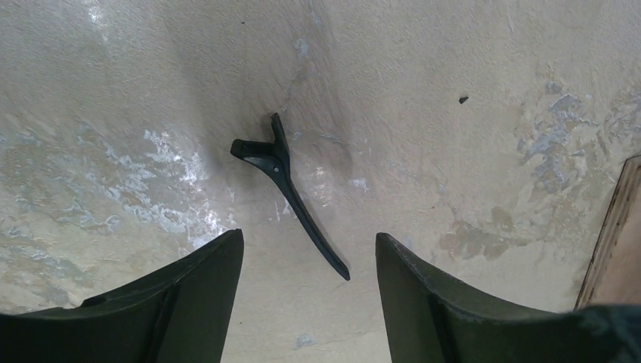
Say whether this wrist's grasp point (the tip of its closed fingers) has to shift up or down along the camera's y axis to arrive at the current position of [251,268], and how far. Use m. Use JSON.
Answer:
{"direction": "down", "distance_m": 0.026}

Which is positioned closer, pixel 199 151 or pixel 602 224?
pixel 199 151

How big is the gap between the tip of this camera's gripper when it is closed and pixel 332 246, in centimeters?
5.3

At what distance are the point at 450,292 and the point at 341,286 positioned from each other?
14.4cm

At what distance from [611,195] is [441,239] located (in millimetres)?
129

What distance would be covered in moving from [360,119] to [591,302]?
0.869ft

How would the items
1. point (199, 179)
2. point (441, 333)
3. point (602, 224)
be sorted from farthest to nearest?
point (602, 224) > point (199, 179) > point (441, 333)

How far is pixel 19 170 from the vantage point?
0.142m

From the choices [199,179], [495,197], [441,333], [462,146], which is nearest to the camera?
[441,333]

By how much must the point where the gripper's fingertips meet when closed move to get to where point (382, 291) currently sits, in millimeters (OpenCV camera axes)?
(30, 18, -20)

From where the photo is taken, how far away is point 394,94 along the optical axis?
159 millimetres

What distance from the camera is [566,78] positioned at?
17.3 centimetres

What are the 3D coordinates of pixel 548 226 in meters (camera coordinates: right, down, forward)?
(0.158, 0.030, 0.228)

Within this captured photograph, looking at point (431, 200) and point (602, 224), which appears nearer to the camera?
point (431, 200)

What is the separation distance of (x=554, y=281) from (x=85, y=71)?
13.28 inches

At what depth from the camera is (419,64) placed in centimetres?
15.4

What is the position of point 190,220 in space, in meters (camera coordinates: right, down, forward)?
(-0.071, 0.019, 0.170)

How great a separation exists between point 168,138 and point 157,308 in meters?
0.098

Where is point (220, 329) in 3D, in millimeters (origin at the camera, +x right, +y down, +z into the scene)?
(-37, 51, 114)

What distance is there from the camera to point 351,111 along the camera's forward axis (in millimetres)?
158

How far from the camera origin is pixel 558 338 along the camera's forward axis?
0.039 metres

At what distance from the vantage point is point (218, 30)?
131 millimetres

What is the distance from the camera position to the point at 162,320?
0.072 metres

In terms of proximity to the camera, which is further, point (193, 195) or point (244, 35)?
point (193, 195)

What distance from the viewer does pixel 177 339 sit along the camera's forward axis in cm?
8.0

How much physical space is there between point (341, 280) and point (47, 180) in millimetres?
166

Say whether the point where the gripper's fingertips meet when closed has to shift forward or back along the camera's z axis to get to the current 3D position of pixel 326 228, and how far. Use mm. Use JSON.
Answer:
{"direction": "forward", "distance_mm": 42}
